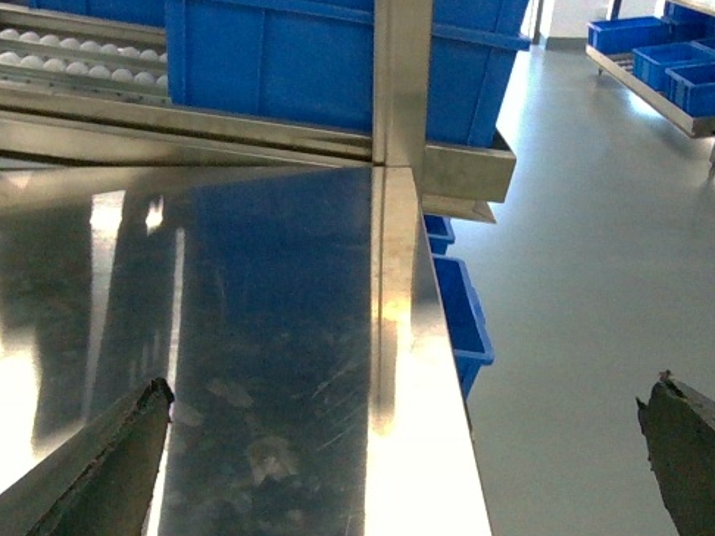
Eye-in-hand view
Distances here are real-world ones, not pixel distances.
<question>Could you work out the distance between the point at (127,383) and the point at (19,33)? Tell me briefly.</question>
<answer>They're about 1.003 m apart.</answer>
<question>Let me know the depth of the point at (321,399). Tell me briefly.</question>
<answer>Approximately 0.391 m.</answer>
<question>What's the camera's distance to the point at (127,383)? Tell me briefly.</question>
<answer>About 0.400 m.</answer>
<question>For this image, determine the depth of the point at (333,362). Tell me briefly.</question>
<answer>0.423 m or so.</answer>
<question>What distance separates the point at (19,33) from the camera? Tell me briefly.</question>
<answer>Maybe 1.101 m.</answer>
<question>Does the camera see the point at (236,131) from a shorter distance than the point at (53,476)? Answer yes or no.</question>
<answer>No.</answer>
